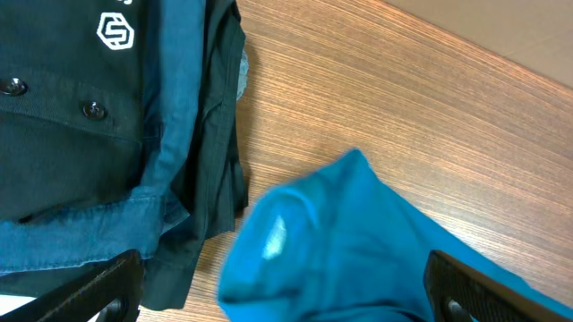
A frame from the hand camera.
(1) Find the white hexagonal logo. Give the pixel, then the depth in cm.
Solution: (115,32), 19 cm
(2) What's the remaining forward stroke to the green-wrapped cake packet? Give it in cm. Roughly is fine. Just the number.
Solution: no green-wrapped cake packet in view
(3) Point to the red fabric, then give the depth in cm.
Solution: no red fabric in view
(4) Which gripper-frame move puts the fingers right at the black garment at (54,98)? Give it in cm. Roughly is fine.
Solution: 13 left, 3 up, 9 forward
